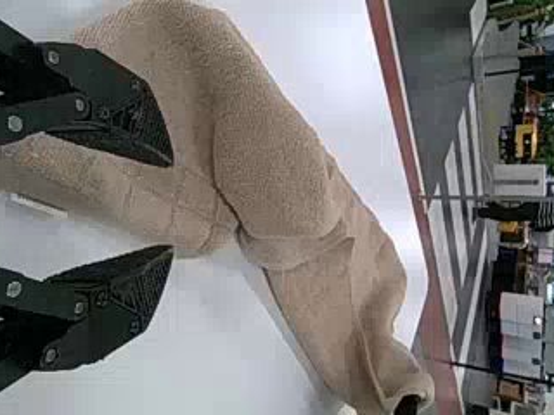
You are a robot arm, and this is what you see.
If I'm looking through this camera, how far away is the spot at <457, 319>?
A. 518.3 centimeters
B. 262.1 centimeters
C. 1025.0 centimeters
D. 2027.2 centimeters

A

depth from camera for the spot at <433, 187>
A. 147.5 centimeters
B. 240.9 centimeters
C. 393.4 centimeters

C

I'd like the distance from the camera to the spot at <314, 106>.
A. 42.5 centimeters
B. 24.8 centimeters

A

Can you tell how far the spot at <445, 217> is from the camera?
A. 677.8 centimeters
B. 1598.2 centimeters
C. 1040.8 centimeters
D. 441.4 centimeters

D

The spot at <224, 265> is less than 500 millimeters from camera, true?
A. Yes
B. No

A

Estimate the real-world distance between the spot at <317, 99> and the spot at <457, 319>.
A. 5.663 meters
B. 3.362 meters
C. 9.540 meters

A

